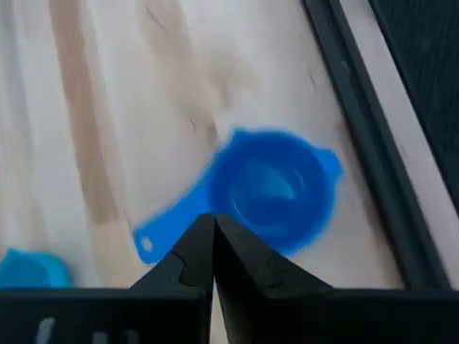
Prompt: How far past the fingertips, in the pointing direction, is the black frame rail located at (x=415, y=252)? A rough figure will do.
Response: 3 inches.

Prompt: How far should the hand move laterally to line up with the black frame rail located at (x=415, y=252)? A rough figure will do.
Response: Right: 5 inches.

Prompt: Q: Based on the wrist camera image, which vertical direction must the end effector shift to point directly at the black frame rail located at (x=415, y=252)?
Response: Down.

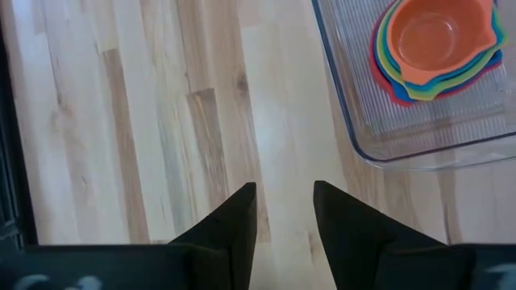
Prompt: How far past the fingertips, in the pointing direction, is the orange cup? A rough figure will do.
Response: 4 inches.

Prompt: How far should the hand move laterally to line up with the orange cup? A rough figure will do.
Response: Right: 5 inches.

Prompt: Q: Based on the wrist camera image, which vertical direction must the end effector shift to point directly at the orange cup?
Response: Up.

